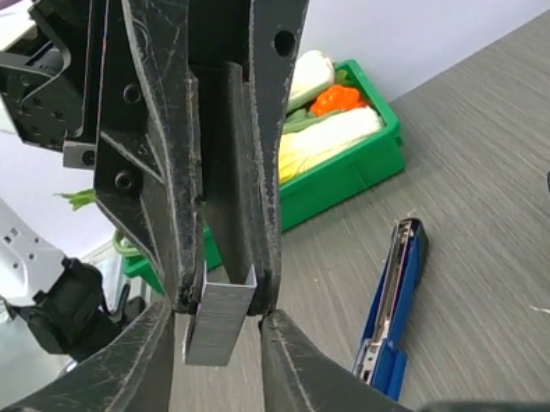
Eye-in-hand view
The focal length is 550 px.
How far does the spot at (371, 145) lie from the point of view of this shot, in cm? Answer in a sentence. In this image, the depth of the spot at (371, 145) is roughly 60.0 centimetres.
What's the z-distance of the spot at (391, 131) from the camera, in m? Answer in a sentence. The z-distance from the camera to the spot at (391, 131) is 0.593 metres.
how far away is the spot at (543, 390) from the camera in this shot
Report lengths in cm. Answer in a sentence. The estimated depth of the spot at (543, 390) from the camera is 36.4 centimetres.
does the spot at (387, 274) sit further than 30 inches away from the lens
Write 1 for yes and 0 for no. 0
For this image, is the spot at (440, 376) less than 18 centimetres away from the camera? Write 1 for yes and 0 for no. 0
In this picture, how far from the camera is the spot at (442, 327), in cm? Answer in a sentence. In camera coordinates, the spot at (442, 327) has a depth of 44.1 centimetres.
